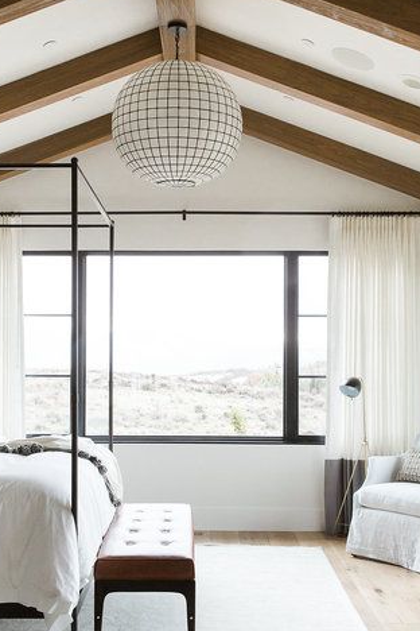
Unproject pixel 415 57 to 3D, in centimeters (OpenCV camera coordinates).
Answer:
(108, -136, 444)

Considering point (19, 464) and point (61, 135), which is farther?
point (61, 135)

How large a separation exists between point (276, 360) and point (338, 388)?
0.61 meters

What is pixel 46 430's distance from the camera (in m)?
6.64

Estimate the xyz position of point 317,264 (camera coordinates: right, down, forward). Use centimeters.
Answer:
(85, -40, 665)

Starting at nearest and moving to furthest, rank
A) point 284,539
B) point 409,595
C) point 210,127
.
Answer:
point 210,127 → point 409,595 → point 284,539

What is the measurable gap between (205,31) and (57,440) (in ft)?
8.75

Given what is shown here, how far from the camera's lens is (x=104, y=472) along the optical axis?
4443 mm

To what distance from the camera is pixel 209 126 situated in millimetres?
3329

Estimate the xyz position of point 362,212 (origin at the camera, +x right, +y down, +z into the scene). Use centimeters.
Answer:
(118, -79, 645)

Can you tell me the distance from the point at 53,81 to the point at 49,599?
3151 mm

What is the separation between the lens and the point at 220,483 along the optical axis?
6.45 metres

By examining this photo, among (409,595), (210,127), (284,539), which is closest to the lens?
(210,127)

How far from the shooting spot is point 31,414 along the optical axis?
6664mm

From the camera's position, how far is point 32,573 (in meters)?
3.37

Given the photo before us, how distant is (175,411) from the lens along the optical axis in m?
6.68

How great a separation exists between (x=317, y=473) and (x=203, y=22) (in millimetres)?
3421

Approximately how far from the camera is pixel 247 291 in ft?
22.0

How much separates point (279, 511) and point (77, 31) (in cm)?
380

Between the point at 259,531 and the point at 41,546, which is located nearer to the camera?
the point at 41,546

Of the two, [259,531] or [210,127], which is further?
[259,531]

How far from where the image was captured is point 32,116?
570 centimetres

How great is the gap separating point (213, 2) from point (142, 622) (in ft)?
10.9
